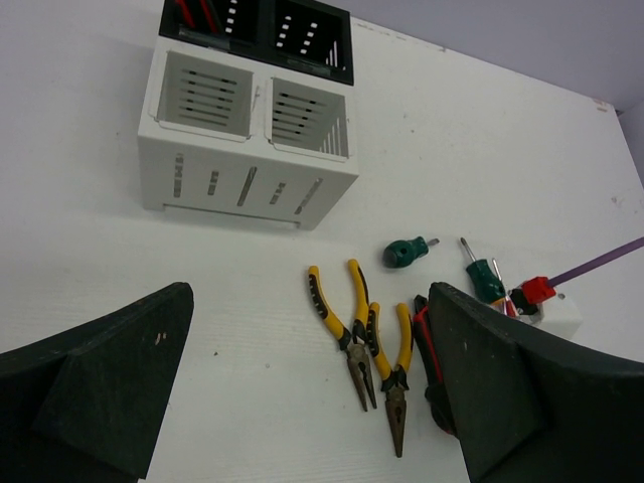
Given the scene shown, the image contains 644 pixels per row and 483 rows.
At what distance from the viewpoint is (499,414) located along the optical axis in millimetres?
90

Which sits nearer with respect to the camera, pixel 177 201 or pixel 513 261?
pixel 177 201

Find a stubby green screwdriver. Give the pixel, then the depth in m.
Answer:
(405, 252), 0.466 m

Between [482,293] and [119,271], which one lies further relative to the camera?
[482,293]

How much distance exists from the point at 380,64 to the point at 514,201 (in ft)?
0.983

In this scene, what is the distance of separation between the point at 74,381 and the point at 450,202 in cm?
54.0

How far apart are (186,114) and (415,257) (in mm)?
300

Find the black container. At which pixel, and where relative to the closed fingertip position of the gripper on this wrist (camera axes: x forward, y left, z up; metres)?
(312, 29), offset (0.285, 0.008, 0.258)

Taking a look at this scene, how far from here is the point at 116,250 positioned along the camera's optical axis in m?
0.380

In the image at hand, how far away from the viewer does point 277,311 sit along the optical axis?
0.416 m

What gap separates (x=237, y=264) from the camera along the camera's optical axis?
1.374 ft

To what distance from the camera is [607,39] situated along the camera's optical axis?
690 millimetres

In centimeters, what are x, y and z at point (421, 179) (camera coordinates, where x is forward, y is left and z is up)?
(55.6, -13.6, 9.5)

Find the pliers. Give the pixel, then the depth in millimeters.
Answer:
[333, 325], 419 millimeters

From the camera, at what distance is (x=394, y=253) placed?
1.505 feet

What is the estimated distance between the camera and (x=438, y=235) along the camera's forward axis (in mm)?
530

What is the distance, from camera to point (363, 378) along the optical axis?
41.8 cm

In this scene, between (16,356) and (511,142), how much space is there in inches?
28.48

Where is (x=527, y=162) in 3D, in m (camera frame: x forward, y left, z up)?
(0.658, -0.343, 0.142)

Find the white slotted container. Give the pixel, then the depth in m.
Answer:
(242, 185), 0.361 m

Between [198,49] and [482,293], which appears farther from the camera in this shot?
[482,293]
